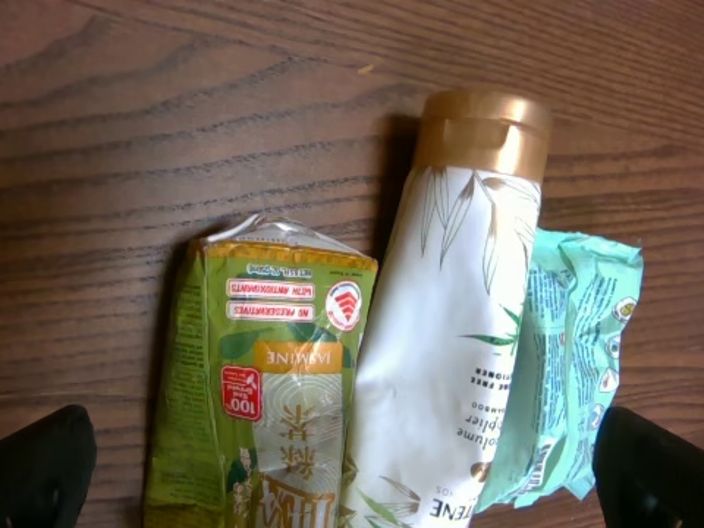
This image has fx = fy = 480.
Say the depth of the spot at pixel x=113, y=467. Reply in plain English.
The spot at pixel x=113, y=467 sits about 15.5 cm away.

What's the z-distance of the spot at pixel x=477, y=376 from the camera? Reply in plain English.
About 16.1 cm from the camera.

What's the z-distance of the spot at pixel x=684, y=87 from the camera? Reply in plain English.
28.6 cm from the camera.

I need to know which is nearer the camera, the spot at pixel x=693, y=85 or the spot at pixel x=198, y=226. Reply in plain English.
The spot at pixel x=198, y=226, by the look of it.

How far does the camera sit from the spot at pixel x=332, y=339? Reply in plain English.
13.6 cm, roughly.

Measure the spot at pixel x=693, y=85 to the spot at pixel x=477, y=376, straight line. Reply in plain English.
About 25.3 cm.

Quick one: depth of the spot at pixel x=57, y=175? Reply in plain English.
About 14.5 cm from the camera.

